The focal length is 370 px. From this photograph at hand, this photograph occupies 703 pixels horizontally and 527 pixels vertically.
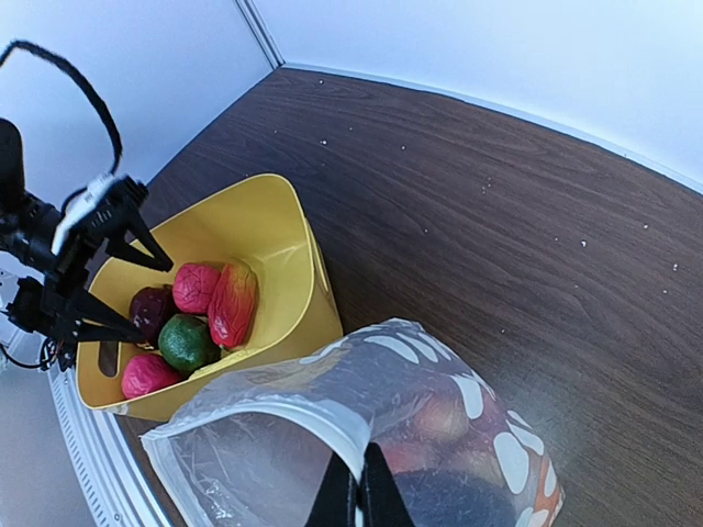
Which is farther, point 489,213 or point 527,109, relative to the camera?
point 527,109

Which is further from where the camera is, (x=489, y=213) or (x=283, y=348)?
(x=489, y=213)

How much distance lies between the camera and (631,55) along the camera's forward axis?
30.4cm

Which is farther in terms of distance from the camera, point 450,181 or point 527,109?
point 527,109

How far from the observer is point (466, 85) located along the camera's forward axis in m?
0.53

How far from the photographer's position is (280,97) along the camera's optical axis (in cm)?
72.1

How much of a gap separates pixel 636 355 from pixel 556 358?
0.08m

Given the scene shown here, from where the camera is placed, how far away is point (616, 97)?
0.36 m

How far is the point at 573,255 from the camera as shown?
34.9 centimetres

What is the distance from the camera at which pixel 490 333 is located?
1.113 ft

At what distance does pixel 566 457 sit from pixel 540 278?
179 millimetres

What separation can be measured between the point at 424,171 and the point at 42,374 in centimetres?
78.3

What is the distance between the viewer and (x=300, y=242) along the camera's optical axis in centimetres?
46.0

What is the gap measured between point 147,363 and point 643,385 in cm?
51.4

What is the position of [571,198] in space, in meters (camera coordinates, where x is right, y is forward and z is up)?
(0.252, 0.384, 0.074)

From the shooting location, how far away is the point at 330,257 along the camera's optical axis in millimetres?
449

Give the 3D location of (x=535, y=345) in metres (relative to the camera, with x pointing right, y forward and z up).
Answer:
(0.168, 0.318, -0.079)
